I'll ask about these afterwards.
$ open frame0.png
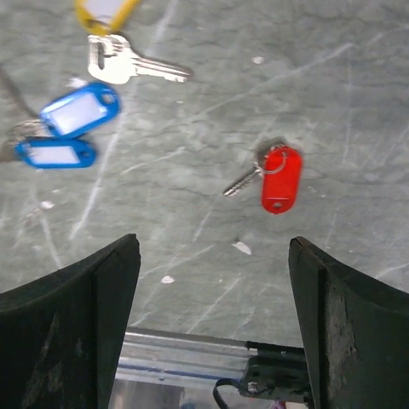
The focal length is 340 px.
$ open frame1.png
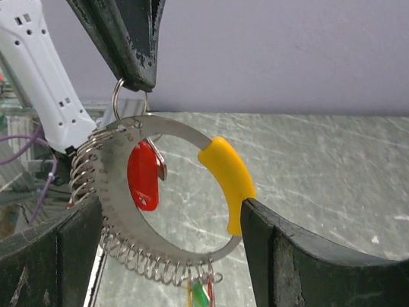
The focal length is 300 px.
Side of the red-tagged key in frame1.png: left.
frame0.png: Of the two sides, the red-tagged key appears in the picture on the right.
